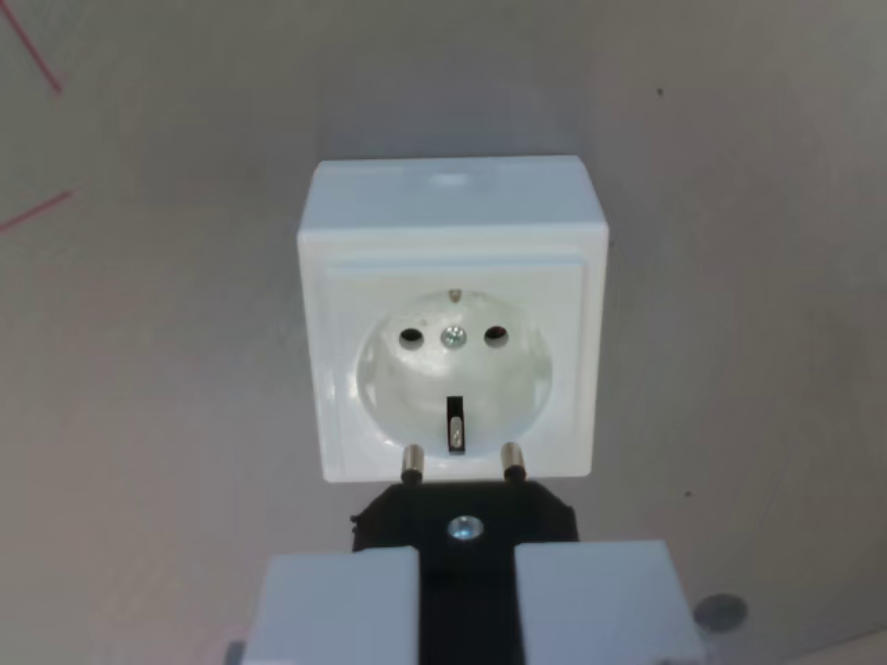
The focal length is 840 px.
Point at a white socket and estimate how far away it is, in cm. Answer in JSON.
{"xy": [453, 270], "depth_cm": 16.0}
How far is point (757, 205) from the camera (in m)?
0.21
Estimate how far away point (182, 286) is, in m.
0.22
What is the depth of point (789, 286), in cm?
22.0
